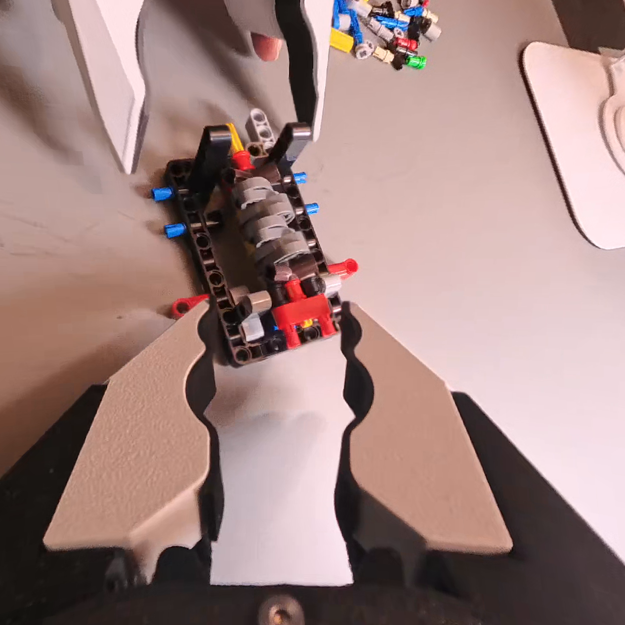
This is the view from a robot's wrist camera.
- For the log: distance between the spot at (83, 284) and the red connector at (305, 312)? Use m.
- approx 0.082 m
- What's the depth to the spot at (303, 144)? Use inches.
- Roughly 6.3 in.
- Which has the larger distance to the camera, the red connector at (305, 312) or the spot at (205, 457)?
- The red connector at (305, 312) is the farther one.
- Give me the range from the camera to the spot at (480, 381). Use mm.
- 223 mm, roughly.
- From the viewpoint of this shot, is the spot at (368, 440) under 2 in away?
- no
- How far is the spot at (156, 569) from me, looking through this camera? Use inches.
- About 2.2 in from the camera.
